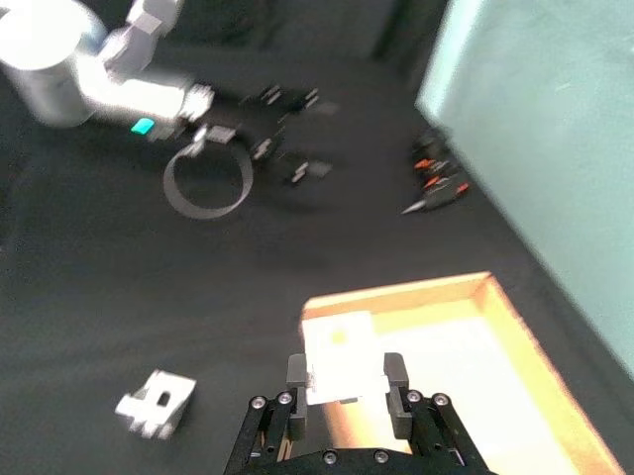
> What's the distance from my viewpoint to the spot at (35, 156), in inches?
Around 17.9 in
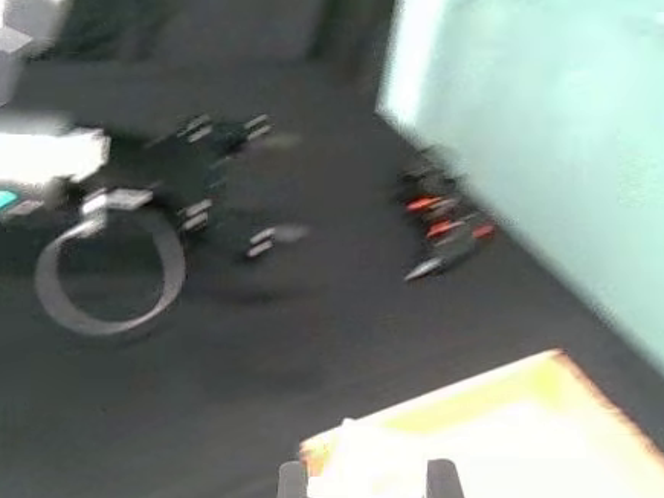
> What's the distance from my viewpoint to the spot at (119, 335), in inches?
Around 16.3 in
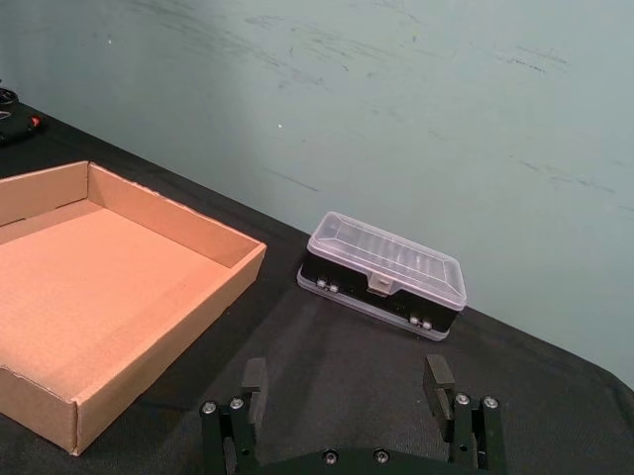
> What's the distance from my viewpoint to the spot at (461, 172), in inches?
Around 25.5 in
